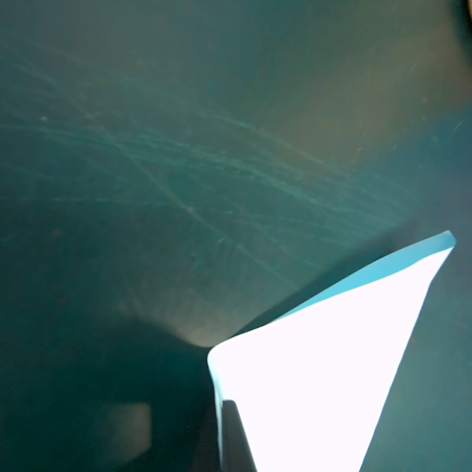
State the distance between the gripper fingertips and the paper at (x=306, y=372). (Unit: mm)
Approximately 42mm.

